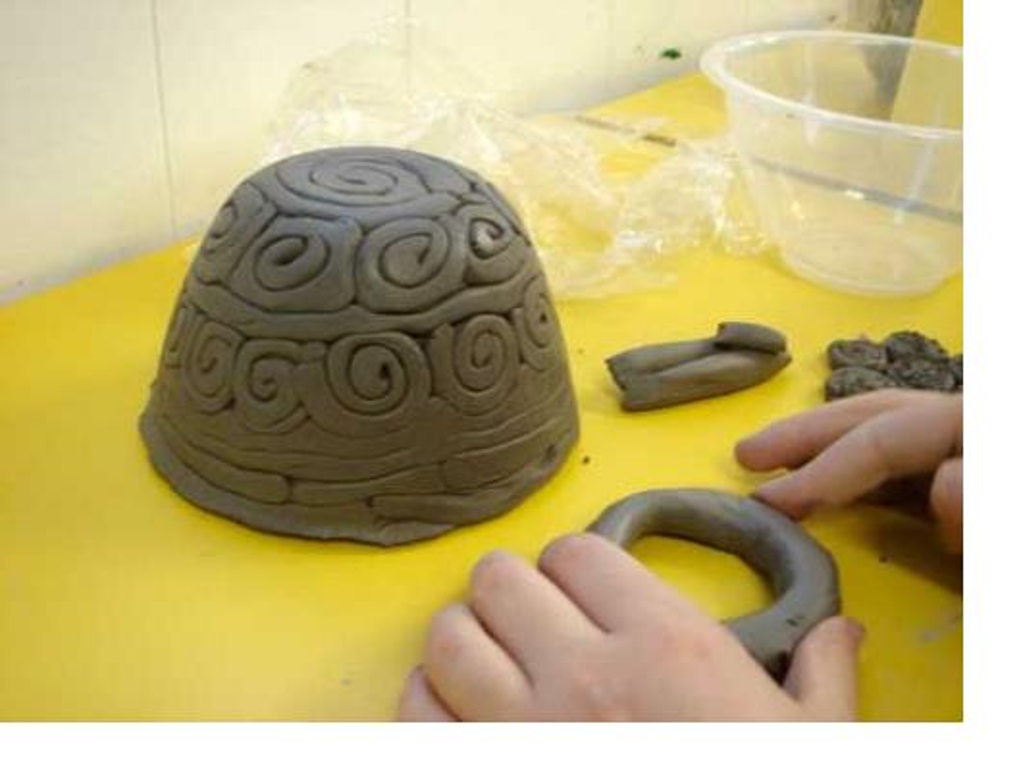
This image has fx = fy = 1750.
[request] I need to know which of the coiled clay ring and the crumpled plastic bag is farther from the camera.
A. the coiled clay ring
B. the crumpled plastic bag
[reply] B. the crumpled plastic bag
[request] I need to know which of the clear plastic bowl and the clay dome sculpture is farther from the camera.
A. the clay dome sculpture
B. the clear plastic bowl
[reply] B. the clear plastic bowl
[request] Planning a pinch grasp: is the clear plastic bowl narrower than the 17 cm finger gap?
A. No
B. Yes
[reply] B. Yes
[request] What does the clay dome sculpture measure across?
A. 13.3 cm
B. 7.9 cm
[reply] A. 13.3 cm
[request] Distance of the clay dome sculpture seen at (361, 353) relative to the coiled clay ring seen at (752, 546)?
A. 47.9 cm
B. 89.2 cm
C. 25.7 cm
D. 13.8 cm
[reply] D. 13.8 cm
